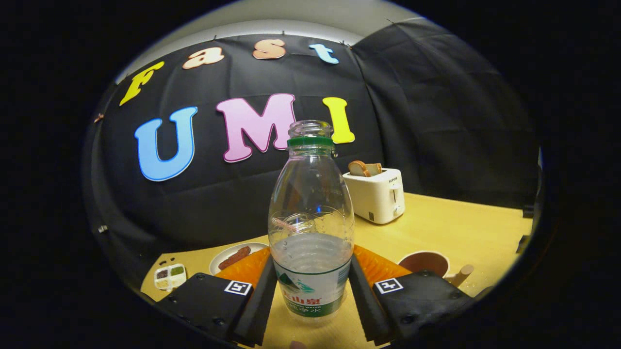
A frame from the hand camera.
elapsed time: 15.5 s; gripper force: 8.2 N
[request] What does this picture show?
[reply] A fisheye view from a gripper shows a clear plastic bottle between its fingers, with a table, some dishes, a toaster and a dark curtain with colourful letters behind.
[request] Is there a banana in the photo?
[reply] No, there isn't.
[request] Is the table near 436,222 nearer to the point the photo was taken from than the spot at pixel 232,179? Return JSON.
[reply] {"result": true}
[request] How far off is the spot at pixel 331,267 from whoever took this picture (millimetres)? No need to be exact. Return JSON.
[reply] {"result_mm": 88}
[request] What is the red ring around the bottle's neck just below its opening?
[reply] The ring is green, not red.
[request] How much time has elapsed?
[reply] 15.5 s
